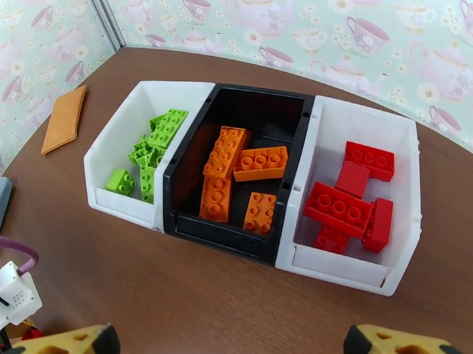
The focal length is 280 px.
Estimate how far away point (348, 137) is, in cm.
30.4
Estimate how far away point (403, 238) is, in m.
0.212
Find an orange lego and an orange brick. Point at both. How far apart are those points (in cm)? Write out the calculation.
Orange lego: pixel (258, 163), depth ≈ 31.5 cm
Orange brick: pixel (213, 206), depth ≈ 30.7 cm
Difference across the image ≈ 6.9 cm
Depth difference = 31.5 − 30.7 = 0.8 cm
Total distance = √(difference across the image² + depth difference²) = √(6.9² + 0.8²) = 6.9 cm
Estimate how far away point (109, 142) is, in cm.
31.5
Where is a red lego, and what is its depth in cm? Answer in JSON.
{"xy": [375, 238], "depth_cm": 24.6}
